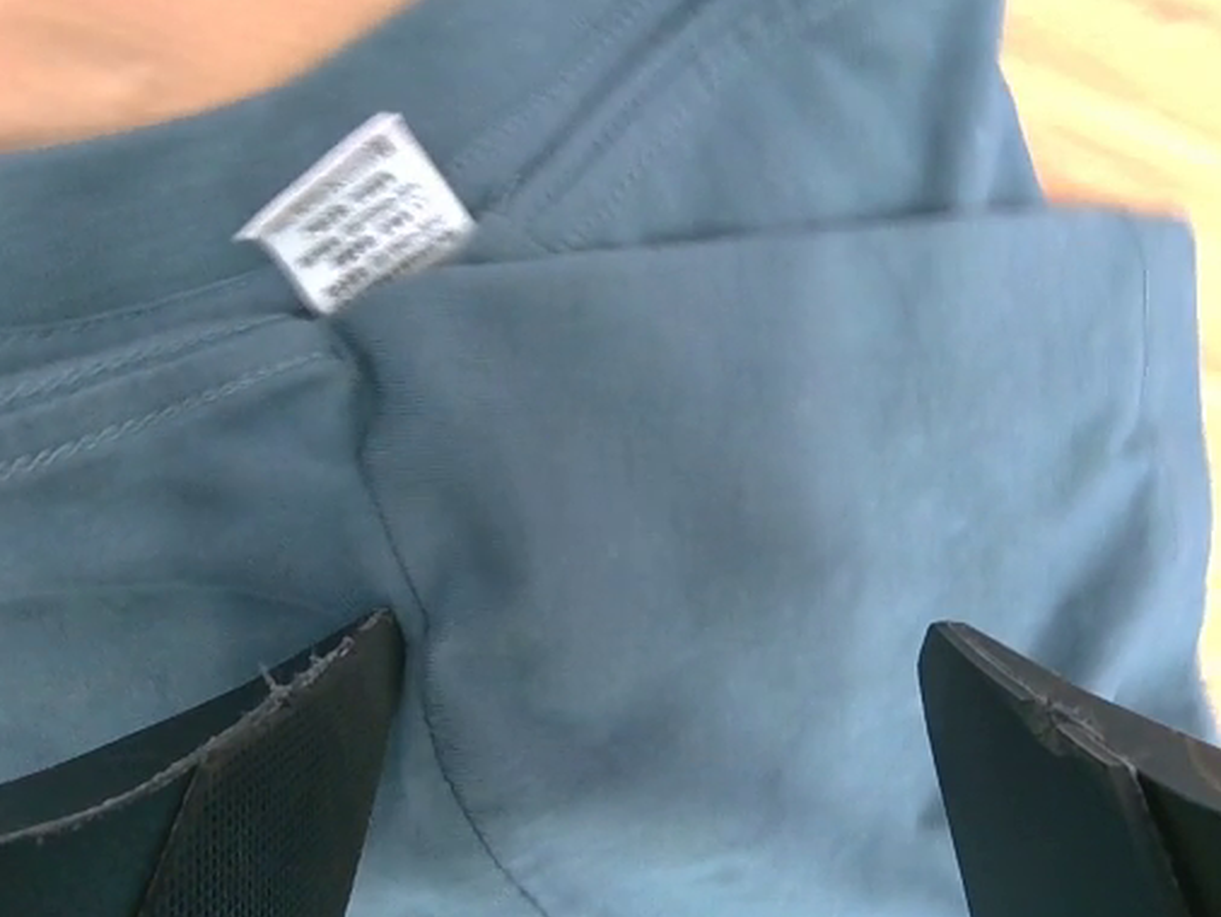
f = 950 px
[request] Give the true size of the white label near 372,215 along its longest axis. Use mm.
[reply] 27 mm.
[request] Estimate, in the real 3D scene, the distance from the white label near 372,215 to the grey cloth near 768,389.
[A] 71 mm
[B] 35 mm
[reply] A
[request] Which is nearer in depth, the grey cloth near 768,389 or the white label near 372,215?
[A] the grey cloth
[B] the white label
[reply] B
